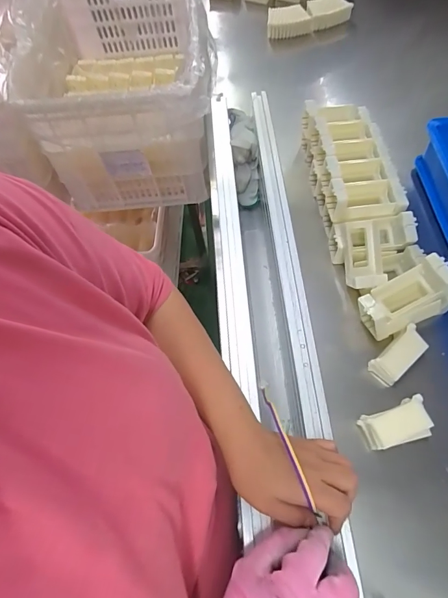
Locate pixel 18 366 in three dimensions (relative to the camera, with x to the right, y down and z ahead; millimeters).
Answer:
(-106, 34, 196)

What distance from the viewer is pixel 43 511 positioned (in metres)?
0.197

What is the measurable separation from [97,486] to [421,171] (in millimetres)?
743

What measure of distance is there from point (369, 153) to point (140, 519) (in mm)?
653

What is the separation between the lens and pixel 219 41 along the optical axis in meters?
1.157

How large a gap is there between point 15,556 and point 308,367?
12.36 inches

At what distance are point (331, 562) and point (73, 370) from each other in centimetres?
26.4

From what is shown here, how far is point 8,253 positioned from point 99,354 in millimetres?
78

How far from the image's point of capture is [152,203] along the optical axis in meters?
0.942

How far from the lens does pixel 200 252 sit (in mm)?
1544

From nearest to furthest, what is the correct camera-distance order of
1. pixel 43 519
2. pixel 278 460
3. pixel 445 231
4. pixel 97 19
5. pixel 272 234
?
1. pixel 43 519
2. pixel 278 460
3. pixel 272 234
4. pixel 445 231
5. pixel 97 19

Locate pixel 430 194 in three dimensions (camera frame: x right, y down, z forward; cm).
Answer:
(39.8, -20.2, 68.3)

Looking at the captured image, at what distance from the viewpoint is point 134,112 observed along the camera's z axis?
69.1 cm

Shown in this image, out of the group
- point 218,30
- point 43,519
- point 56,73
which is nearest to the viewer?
point 43,519

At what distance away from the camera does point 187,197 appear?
0.918m

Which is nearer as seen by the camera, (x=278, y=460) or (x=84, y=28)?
(x=278, y=460)

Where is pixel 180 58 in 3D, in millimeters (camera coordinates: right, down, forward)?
(-114, -629, 929)

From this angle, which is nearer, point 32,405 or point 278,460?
point 32,405

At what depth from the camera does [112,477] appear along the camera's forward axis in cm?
22.9

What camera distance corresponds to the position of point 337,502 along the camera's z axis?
32.9cm

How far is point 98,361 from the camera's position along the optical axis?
23.3 centimetres

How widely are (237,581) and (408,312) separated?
0.383 meters
